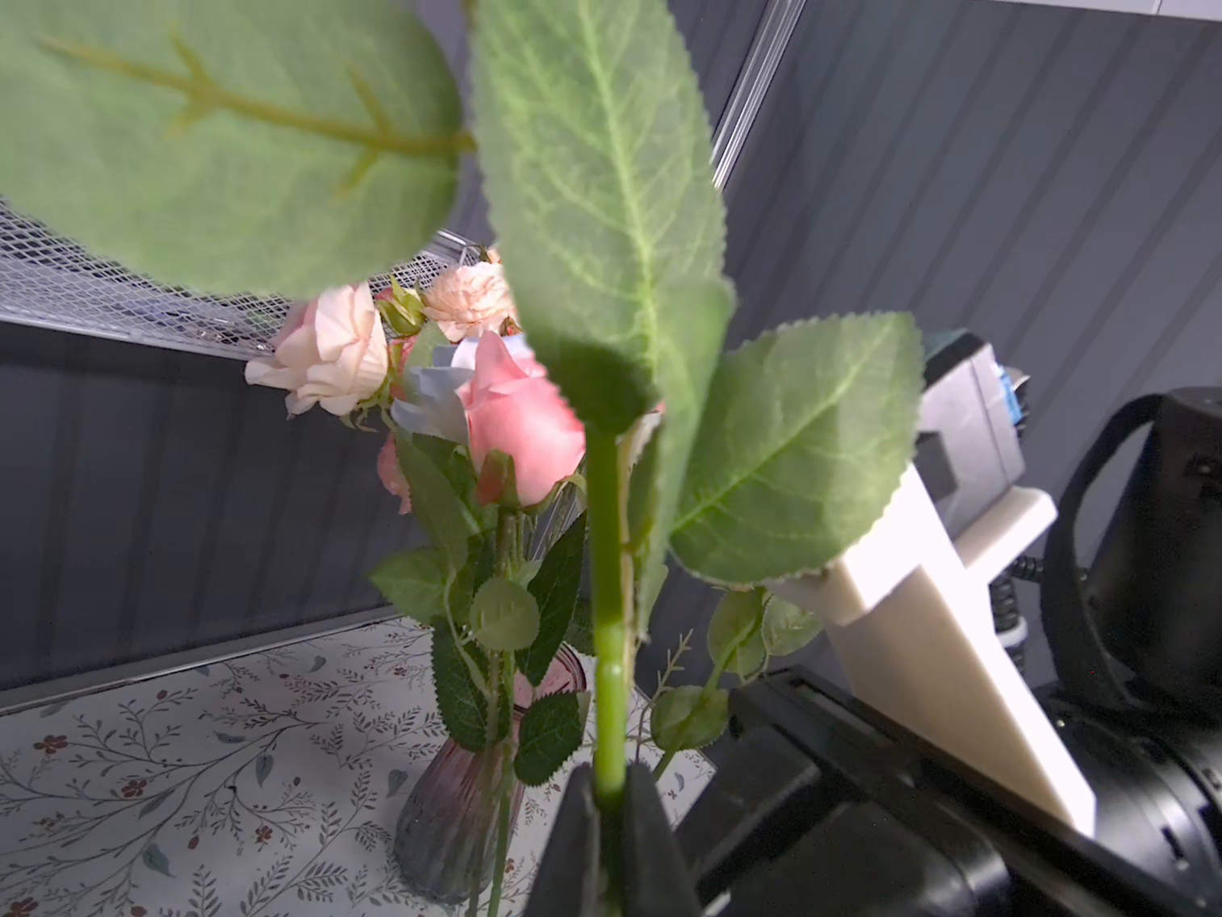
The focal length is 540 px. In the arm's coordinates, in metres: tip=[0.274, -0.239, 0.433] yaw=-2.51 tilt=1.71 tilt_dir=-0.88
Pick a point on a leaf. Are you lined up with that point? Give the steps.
Leaf: pixel (803, 452)
Going straight down, the gripper lands at: (603, 798)
Error right in the image ≈ 0.004 m
Error up in the image ≈ 0.001 m
Image right, in the arm's axes = (cos(yaw), sin(yaw)) = (cos(-2.51), sin(-2.51)) = (-0.807, -0.590)
Image up, in the arm's axes = (-sin(yaw), cos(yaw)) = (0.590, -0.807)
Move = error right × image right + error up × image up = 0.004 × (-0.807, -0.590) + 0.001 × (0.590, -0.807) = (-0.003, -0.003) m
Target = tip + move = (0.274, -0.239) + (-0.003, -0.003) = (0.271, -0.242) m
Distance to move = √((-0.003)² + (-0.003)²) = 0.004 m
Lined up (within 0.02 m)? 0.004 < 0.02, so yes
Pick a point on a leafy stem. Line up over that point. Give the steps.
Leafy stem: pixel (211, 98)
Going straight down, the gripper lands at: (603, 798)
Error right in the image ≈ -0.071 m
Error up in the image ≈ -0.014 m, after correcting for the viewing angle (in raw pixels, the point is above the landing spot)
Image right, in the arm's axes = (cos(yaw), sin(yaw)) = (cos(-2.51), sin(-2.51)) = (-0.807, -0.590)
Image up, in the arm's axes = (-sin(yaw), cos(yaw)) = (0.590, -0.807)
Move = error right × image right + error up × image up = -0.071 × (-0.807, -0.590) + (-0.014) × (0.590, -0.807) = (0.049, 0.053) m
Target = tip + move = (0.274, -0.239) + (0.049, 0.053) = (0.323, -0.186) m
Distance to move = √(0.049² + 0.053²) = 0.072 m
Lined up already (within 0.02 m)? 0.072 ≥ 0.02, so no
